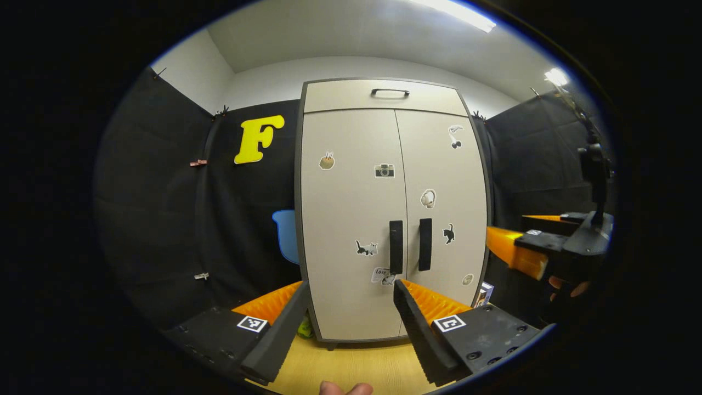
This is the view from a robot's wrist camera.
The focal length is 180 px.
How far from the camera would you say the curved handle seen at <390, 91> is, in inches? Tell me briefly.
Along the camera's viewing axis, the curved handle seen at <390, 91> is 16.5 in out.
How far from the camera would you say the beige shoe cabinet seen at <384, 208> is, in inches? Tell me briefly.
Along the camera's viewing axis, the beige shoe cabinet seen at <384, 208> is 15.9 in out.
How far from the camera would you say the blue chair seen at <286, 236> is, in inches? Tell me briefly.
Along the camera's viewing axis, the blue chair seen at <286, 236> is 30.5 in out.
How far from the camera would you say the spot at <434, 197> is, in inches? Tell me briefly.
Along the camera's viewing axis, the spot at <434, 197> is 15.7 in out.
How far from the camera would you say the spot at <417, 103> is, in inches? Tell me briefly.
Along the camera's viewing axis, the spot at <417, 103> is 16.3 in out.
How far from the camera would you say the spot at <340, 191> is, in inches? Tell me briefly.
Along the camera's viewing axis, the spot at <340, 191> is 16.1 in out.
